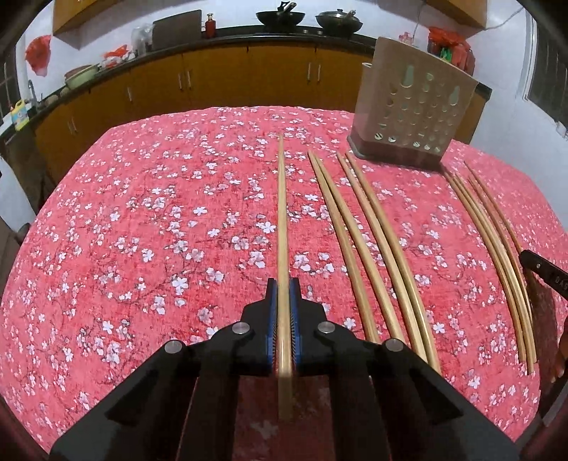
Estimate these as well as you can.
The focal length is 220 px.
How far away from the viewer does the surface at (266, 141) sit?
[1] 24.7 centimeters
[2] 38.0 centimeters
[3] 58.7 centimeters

[1]

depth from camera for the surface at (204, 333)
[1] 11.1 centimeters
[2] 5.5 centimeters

[1]

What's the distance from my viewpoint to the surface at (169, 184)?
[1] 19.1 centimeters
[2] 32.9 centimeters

[1]

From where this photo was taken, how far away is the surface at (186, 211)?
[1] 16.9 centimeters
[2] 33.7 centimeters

[1]

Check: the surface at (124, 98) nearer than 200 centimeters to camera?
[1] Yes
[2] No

[1]

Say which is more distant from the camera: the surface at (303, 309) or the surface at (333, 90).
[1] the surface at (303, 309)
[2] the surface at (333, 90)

[2]

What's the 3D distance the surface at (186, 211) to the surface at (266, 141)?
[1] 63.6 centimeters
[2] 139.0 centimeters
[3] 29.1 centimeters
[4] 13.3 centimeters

[4]

